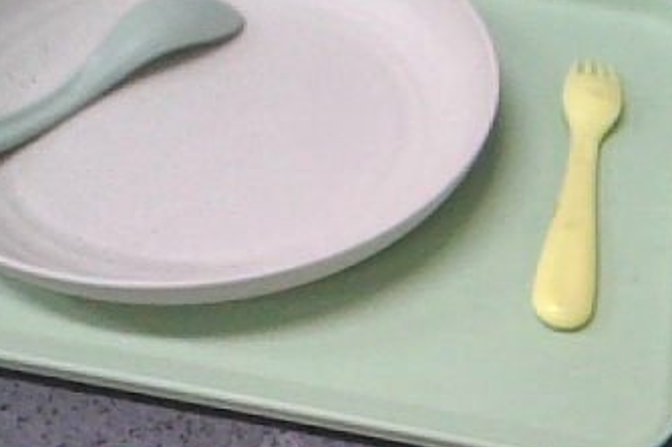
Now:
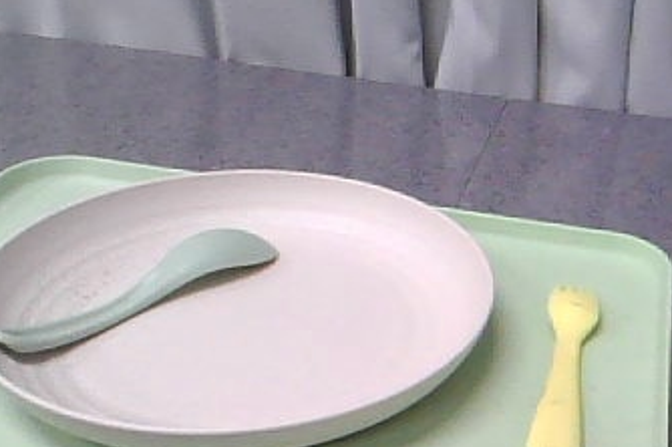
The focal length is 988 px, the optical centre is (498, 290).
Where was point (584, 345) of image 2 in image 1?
[603, 145]
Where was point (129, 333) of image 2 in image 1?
[77, 132]
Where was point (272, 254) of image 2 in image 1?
[237, 24]
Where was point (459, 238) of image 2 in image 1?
[458, 7]
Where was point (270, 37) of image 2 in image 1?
out of view
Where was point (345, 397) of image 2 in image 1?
[329, 216]
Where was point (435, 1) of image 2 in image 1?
out of view
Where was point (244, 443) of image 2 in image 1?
[212, 294]
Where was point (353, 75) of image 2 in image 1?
out of view
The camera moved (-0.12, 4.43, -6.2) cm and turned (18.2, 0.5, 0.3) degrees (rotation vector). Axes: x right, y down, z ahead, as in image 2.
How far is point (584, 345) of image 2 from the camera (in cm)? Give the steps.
Match in image 1: (603, 145)
Lens distortion: small
With the camera's turn undone = (603, 145) rotated by (-18.2, -0.5, -0.3) degrees = (595, 461)
Shift in y = 461 - 345 = 116 px
Pixels from centre = 461 - 290 = 171 px
Depth = (focal length · move down - pixels from centre · move ahead) / shift = (988 · 4.43 - 171 · (-6.2)) / 116 = (4376.84 - (-1060.2)) / 116 = 5437.04 / 116 = 46.9 cm
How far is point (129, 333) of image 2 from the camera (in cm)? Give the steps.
Match in image 1: (77, 132)
Lens distortion: small
With the camera's turn undone = (77, 132) rotated by (-18.2, -0.5, -0.3) degrees = (67, 451)
Shift in y = 451 - 333 = 118 px
Pixels from centre = 451 - 290 = 161 px
Depth = (focal length · move down - pixels from centre · move ahead) / shift = (988 · 4.43 - 161 · (-6.2)) / 118 = (4376.84 - (-998.2)) / 118 = 5375.04 / 118 = 45.6 cm
